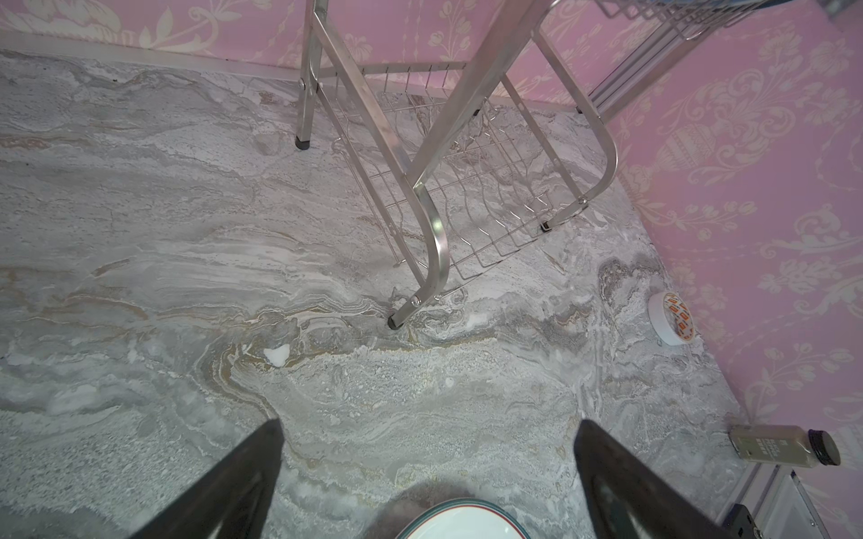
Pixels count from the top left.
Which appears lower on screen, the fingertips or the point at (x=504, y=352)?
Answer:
The fingertips
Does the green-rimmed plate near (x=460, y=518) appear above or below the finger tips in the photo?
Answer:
Below
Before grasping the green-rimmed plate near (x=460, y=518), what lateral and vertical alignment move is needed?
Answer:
Right by 32 mm / down by 234 mm
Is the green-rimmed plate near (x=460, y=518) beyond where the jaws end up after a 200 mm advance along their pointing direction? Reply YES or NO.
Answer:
NO
